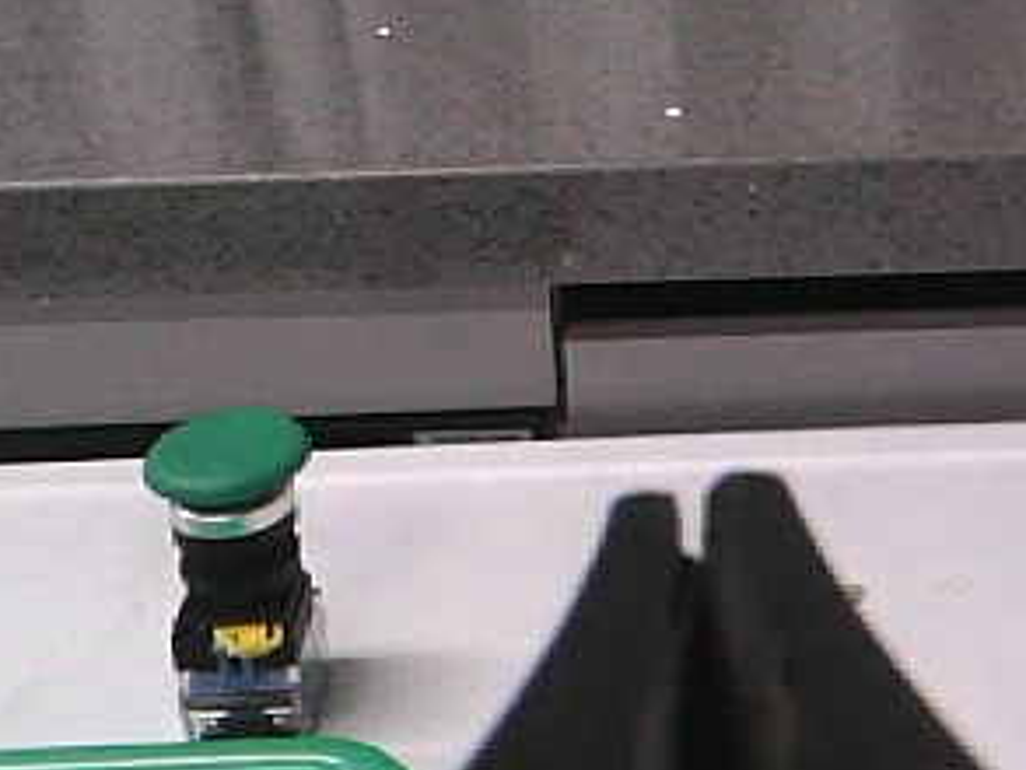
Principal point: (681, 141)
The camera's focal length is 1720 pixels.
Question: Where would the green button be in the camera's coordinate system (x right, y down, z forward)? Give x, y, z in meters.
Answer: (-0.109, 0.075, 0.408)

